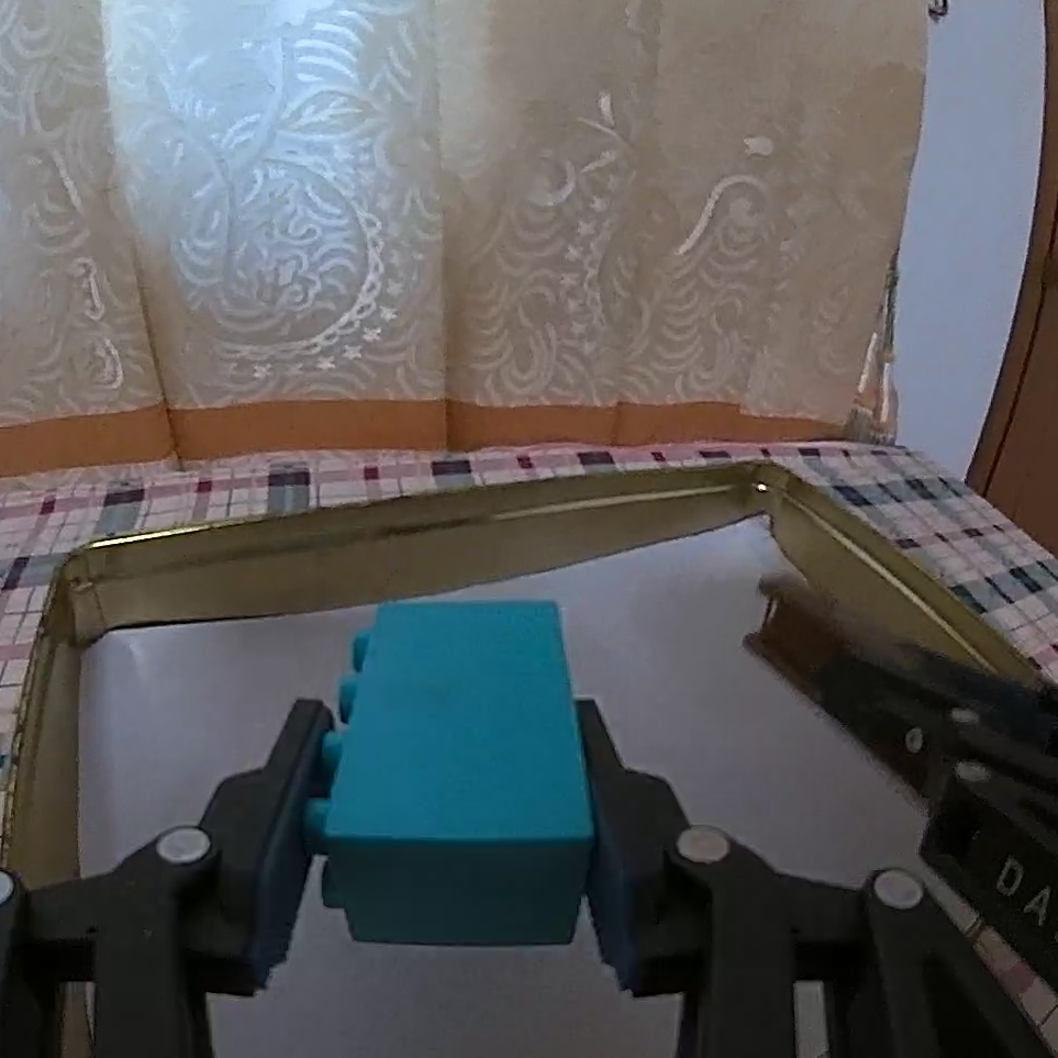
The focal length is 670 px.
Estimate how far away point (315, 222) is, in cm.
27.8
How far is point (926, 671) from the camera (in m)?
0.130
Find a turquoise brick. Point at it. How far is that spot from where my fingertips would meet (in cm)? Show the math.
Where the fingertips would meet: at (442, 724), depth ≈ 13.1 cm
Turquoise brick: at (453, 826), depth ≈ 8.8 cm
Forward = object depth - fingertip depth = 8.8 - 13.1 = -4.3 cm
Right of the fingertips ≈ 0.2 cm
Down from the fingertips ≈ 0.4 cm
Distance = √(forward² + right² + down²) = √((-4.3)² + 0.2² + 0.4²) = 4.3 cm
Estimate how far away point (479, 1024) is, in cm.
12.3
